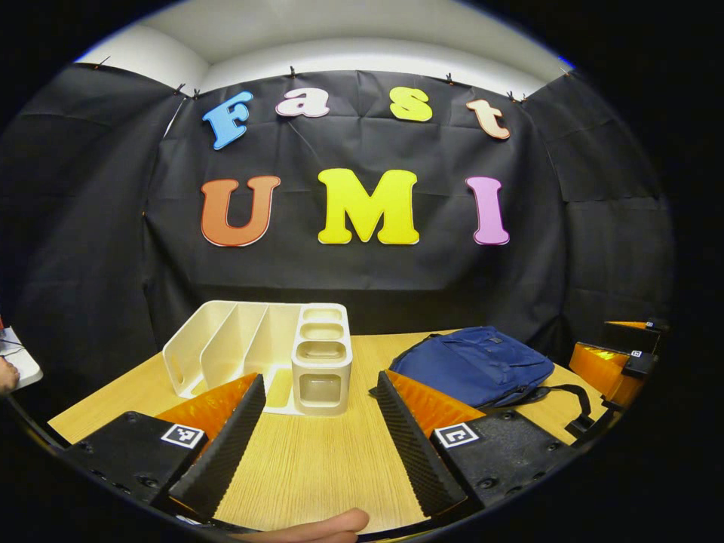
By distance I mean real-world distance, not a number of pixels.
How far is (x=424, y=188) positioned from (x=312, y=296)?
1.874 feet

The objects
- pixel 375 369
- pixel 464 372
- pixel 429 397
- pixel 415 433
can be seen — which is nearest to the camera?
pixel 415 433

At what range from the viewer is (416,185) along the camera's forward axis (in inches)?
30.68

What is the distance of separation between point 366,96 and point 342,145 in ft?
1.107

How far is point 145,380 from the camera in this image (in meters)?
0.306

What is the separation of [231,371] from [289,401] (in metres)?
0.154

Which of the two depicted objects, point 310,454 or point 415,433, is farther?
point 310,454

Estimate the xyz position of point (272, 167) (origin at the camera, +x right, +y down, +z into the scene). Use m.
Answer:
(-0.305, -0.428, 0.735)

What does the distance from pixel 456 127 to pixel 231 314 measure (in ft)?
3.517

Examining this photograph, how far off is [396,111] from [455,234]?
0.600 m

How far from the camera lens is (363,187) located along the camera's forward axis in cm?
76.5

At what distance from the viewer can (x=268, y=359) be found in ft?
1.586

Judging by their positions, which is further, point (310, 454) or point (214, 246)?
point (214, 246)

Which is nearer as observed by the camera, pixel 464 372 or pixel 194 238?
pixel 464 372

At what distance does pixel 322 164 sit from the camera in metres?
0.750

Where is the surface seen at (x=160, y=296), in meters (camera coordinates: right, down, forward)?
(-0.751, 0.108, 0.660)

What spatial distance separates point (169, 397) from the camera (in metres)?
0.287

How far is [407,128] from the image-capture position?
0.765 meters

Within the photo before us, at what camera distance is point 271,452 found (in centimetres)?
23.3

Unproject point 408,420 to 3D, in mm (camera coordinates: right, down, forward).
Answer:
(24, 75, 87)

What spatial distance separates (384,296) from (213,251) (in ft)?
1.999

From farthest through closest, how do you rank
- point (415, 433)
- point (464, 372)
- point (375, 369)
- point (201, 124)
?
point (201, 124) → point (375, 369) → point (464, 372) → point (415, 433)

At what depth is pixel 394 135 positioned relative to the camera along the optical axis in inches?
30.20
